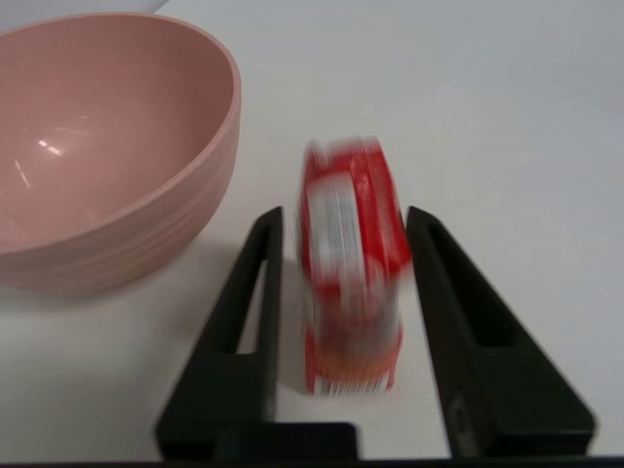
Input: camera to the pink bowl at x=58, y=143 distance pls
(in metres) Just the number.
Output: 0.243
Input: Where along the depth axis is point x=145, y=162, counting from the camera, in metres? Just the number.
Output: 0.246
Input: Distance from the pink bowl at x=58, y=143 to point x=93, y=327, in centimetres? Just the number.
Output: 11.7
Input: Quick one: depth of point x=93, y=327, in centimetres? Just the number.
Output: 19.4
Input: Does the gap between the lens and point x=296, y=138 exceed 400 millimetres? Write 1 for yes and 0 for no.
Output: 0
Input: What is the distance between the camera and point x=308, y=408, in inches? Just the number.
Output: 6.6
